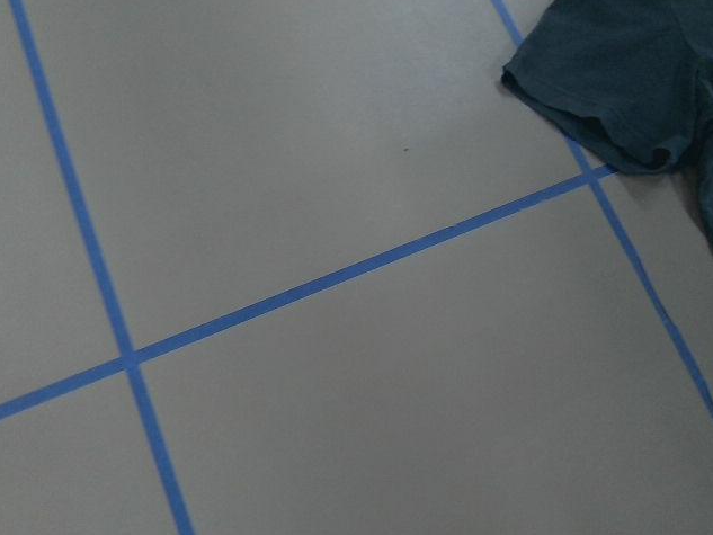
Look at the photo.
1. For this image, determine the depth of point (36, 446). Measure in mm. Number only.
363
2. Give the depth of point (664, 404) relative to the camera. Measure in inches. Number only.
16.5
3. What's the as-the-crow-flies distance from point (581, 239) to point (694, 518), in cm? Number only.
23.3
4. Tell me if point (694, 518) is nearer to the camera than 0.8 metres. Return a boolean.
true
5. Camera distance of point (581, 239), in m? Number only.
0.445
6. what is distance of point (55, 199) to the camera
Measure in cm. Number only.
40.4
